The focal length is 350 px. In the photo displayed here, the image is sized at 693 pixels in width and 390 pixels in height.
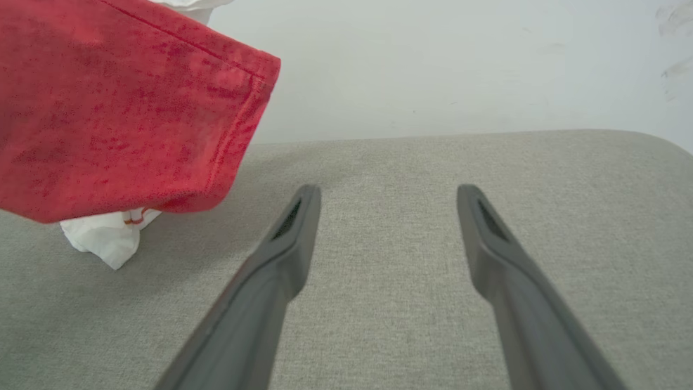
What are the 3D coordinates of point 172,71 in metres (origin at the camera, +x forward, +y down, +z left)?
(0.247, -0.087, 0.122)

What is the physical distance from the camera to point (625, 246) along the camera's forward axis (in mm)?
254

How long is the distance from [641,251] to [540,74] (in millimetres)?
384

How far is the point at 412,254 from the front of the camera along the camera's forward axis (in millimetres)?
277

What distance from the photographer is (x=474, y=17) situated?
1.624 ft

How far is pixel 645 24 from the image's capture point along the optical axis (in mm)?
460

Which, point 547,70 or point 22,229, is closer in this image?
point 22,229

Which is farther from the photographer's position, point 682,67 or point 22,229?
point 682,67

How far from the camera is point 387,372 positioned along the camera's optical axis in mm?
212

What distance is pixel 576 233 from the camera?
271 millimetres

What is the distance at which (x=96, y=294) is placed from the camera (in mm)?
298

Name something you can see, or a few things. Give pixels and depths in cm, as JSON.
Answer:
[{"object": "garment", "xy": [89, 86], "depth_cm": 23.1}]

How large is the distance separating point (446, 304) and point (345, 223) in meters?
0.119

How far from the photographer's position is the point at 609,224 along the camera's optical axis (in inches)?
10.79

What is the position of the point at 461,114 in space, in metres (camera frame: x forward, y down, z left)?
(0.590, -0.145, -0.205)

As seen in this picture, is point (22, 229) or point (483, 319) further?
point (22, 229)

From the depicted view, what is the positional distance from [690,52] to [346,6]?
566mm

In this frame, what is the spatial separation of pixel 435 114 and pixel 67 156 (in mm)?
510
